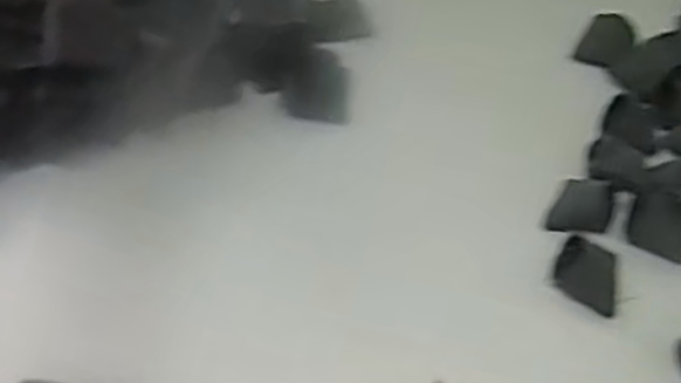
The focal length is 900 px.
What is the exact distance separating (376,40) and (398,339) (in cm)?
25.0

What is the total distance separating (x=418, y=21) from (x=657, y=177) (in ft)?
0.682

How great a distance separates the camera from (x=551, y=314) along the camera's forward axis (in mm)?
506

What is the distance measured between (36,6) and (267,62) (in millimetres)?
153

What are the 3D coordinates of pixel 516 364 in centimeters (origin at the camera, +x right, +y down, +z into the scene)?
(9.4, 9.4, 48.4)

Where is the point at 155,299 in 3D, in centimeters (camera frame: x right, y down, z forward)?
(-10.4, 6.0, 49.2)

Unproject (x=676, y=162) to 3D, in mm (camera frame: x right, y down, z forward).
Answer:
(207, -17, 570)

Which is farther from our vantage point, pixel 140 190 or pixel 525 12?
pixel 525 12

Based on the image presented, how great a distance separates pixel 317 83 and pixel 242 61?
52 millimetres

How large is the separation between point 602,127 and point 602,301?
0.137m

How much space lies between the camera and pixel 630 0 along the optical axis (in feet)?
2.238

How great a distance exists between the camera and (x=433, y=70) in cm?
63.1

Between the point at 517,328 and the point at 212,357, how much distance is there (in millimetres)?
168

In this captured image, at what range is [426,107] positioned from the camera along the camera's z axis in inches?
24.08

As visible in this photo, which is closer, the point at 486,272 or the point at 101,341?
the point at 101,341

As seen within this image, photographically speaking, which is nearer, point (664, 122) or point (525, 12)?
point (664, 122)

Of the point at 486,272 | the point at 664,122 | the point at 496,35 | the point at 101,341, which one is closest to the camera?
the point at 101,341

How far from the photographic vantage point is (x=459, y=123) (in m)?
0.606

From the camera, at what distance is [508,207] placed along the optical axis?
0.560 metres

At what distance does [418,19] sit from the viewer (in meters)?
0.673

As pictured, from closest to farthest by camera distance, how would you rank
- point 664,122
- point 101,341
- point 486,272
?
point 101,341, point 486,272, point 664,122

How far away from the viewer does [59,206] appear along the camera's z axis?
53.7cm

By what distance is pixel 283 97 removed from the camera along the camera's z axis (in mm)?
601
